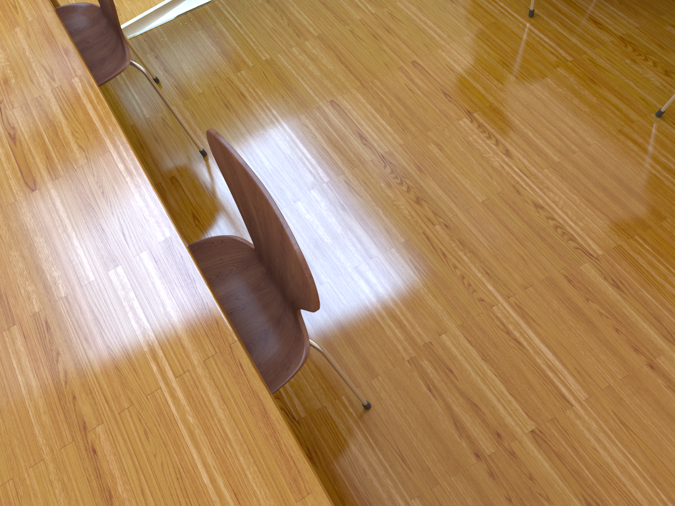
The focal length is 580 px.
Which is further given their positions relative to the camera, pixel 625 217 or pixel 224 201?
pixel 224 201

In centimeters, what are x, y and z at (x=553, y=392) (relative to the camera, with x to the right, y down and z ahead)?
(52, 33, 140)

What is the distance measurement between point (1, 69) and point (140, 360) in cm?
82

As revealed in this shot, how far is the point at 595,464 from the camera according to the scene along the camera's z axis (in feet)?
4.30

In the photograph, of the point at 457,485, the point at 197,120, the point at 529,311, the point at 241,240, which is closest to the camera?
the point at 241,240

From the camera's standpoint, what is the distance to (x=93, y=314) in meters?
0.97

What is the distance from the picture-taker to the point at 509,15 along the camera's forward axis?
79.3 inches

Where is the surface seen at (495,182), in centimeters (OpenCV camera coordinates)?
(46, -20, 170)

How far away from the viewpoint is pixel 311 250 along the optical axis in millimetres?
1672

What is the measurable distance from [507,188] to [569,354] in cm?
51

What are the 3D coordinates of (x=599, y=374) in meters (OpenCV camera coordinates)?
(0.63, 0.29, 1.40)

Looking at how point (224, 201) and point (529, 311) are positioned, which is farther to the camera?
point (224, 201)

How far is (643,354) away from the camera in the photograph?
4.63 feet

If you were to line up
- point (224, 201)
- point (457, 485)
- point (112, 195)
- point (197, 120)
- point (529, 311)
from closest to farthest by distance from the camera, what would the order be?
1. point (112, 195)
2. point (457, 485)
3. point (529, 311)
4. point (224, 201)
5. point (197, 120)

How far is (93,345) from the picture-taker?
0.94 metres

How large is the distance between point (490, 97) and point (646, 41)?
0.54 m

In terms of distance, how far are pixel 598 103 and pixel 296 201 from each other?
972 mm

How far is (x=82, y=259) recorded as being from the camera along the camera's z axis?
3.35 feet

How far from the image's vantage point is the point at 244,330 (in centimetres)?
117

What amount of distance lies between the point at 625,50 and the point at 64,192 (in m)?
1.72

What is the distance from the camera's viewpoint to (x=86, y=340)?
95 cm

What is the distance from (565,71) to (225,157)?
1316 mm

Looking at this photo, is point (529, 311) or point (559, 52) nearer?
point (529, 311)
